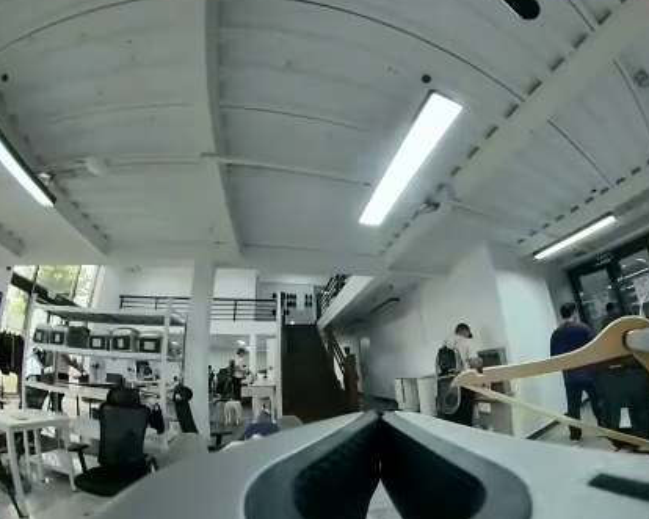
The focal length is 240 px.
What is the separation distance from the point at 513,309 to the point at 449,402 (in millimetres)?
1556

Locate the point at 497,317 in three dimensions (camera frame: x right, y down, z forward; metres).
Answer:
(2.213, 0.696, 2.462)

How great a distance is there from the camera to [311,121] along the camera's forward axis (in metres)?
1.585

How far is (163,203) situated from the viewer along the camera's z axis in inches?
89.74

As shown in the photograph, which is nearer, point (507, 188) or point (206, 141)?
point (206, 141)

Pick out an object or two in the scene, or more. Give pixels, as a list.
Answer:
- hanger (582, 361)

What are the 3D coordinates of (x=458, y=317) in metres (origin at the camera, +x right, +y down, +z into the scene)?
(2.020, 0.847, 3.128)

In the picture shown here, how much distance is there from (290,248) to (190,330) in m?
1.574

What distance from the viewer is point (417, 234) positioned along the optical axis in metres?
2.522

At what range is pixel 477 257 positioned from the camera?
293.4 cm

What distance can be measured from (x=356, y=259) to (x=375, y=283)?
614 mm

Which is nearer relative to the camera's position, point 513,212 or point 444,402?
point 444,402

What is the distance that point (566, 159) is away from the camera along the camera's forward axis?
4.775ft

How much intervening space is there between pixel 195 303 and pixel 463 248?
11.943 feet

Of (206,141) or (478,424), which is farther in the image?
(478,424)

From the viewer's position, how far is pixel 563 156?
1.440 metres

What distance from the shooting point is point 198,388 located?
225.3cm

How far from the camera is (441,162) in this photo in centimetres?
181.1
